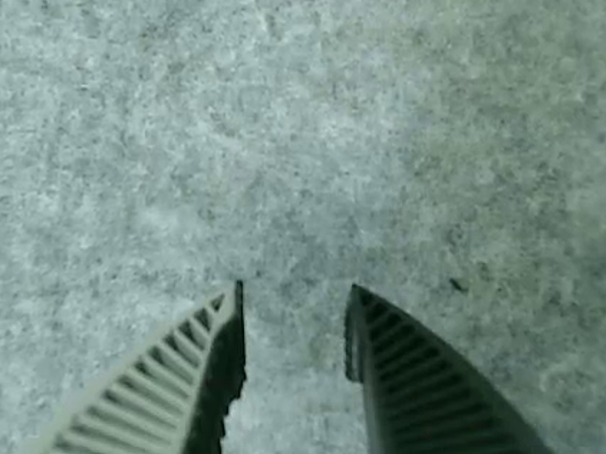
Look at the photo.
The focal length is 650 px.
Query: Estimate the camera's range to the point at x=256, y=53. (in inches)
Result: Roughly 6.1in from the viewpoint.
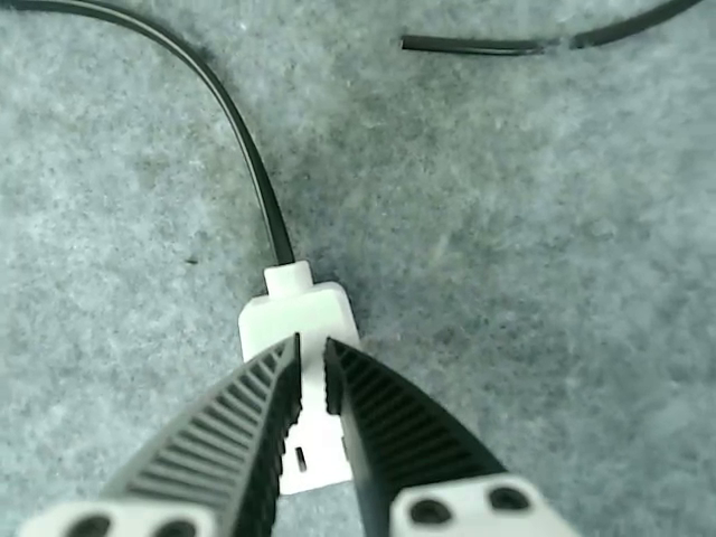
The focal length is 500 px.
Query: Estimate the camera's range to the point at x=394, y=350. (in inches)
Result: Roughly 5.4in from the viewpoint.
